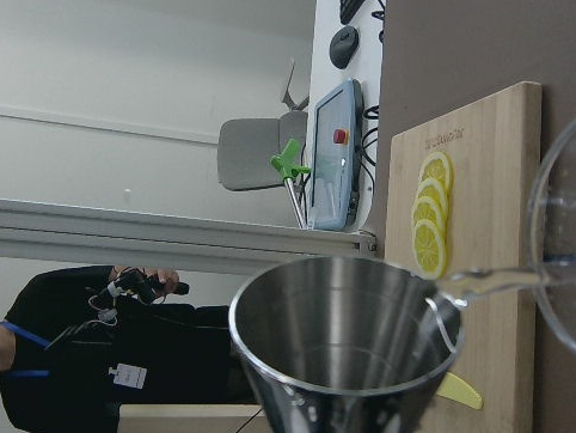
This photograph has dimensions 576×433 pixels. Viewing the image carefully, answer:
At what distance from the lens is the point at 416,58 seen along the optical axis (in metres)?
0.654

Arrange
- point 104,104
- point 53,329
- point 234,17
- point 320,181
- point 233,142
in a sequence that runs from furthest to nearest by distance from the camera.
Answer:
point 234,17, point 104,104, point 233,142, point 53,329, point 320,181

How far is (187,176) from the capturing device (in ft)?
8.437

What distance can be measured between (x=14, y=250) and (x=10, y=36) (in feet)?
7.229

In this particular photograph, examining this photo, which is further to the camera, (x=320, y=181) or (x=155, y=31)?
(x=155, y=31)

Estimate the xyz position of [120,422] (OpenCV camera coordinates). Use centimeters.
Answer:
(-35.5, 43.6, 120.1)

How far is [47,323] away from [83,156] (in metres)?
1.019

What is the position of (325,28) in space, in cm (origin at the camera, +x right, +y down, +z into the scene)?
(9.4, -47.1, 137.2)

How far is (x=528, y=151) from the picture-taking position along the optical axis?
0.429 meters

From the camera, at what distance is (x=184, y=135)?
257.0cm

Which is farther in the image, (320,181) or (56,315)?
(56,315)

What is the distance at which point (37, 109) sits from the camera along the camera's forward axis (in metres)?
2.421

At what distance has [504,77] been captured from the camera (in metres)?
0.484

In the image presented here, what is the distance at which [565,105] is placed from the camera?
1.342ft

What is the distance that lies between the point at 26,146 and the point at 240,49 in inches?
42.15

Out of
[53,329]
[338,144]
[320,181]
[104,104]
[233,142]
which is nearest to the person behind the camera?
[338,144]

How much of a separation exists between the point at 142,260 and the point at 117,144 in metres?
2.001

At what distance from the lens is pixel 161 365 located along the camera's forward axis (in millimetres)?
1619

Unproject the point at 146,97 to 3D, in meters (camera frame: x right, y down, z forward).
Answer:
(-0.653, -0.549, 2.551)

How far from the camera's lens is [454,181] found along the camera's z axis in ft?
1.697

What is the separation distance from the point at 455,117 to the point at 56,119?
2.264 metres

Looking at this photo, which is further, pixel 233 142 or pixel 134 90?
pixel 134 90

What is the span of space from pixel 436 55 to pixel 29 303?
1477 mm
